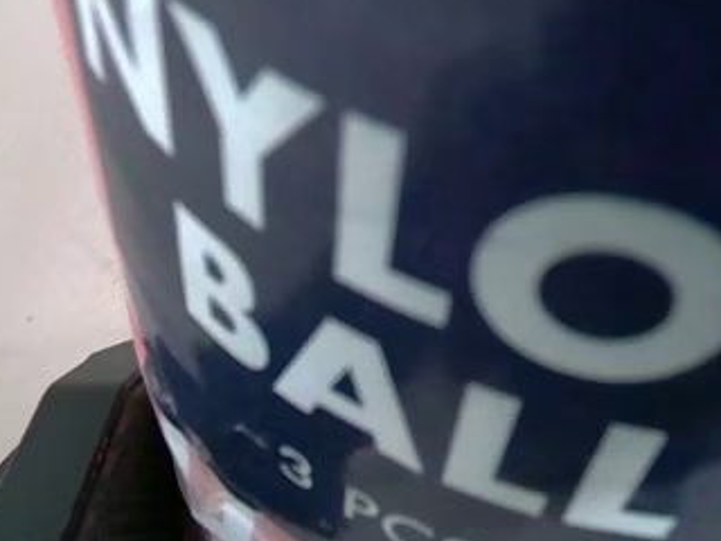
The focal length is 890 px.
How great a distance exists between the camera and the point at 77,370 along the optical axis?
0.075 m

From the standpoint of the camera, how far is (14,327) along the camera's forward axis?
0.124 metres

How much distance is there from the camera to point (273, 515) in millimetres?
60

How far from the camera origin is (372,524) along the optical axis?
5.7 cm

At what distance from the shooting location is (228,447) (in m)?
0.059

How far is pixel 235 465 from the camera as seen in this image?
0.059 meters

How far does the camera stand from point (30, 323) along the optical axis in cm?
12.4

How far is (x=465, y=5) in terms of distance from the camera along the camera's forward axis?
0.120ft

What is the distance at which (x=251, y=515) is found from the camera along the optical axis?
0.062 metres
